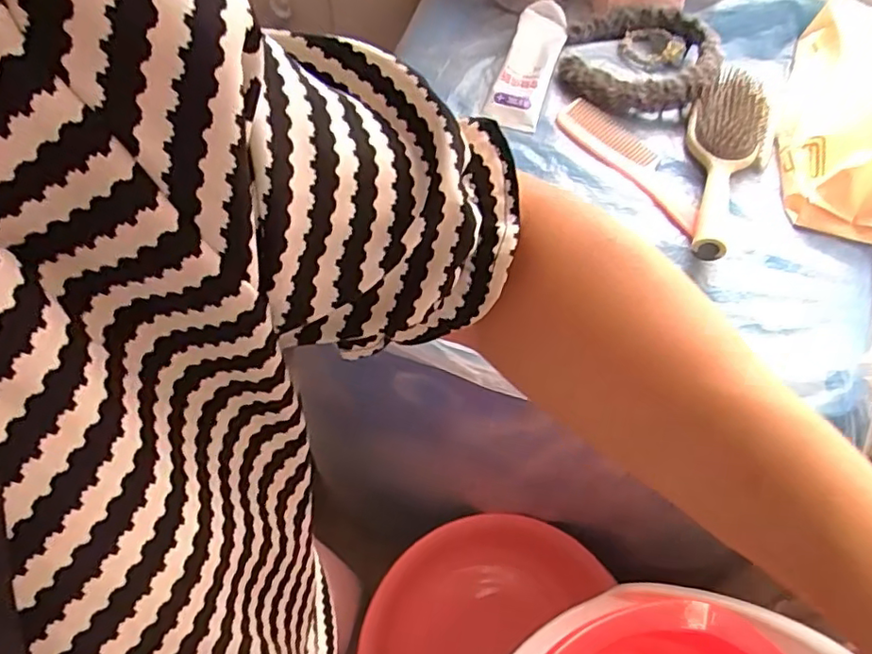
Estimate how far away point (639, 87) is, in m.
0.597
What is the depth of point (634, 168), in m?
0.572
